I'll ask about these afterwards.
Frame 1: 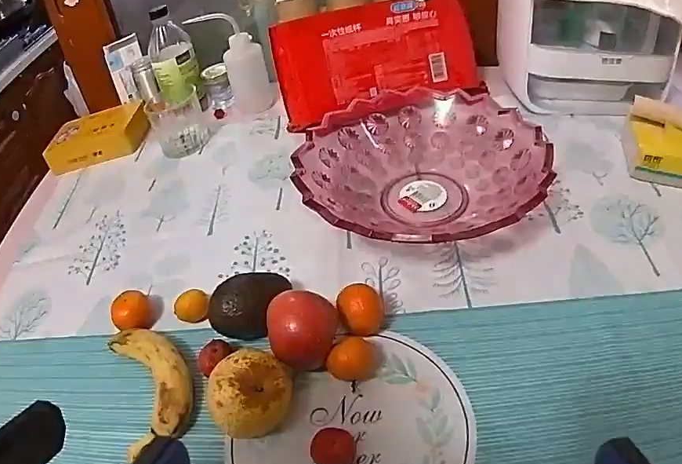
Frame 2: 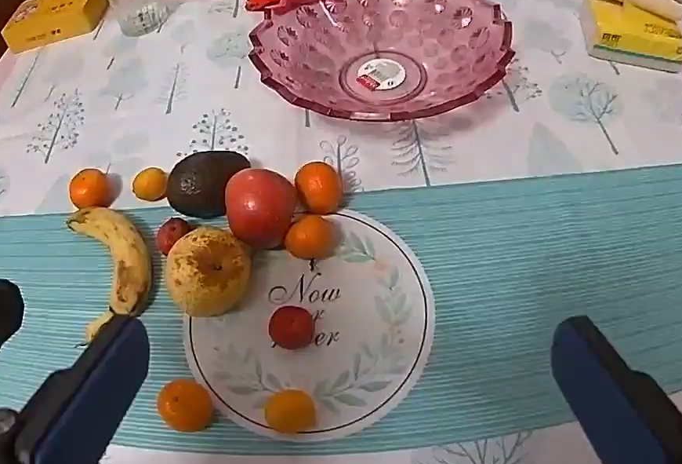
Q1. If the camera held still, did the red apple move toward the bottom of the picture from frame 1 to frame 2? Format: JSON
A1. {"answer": "no"}

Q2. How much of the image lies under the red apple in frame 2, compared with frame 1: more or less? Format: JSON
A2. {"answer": "more"}

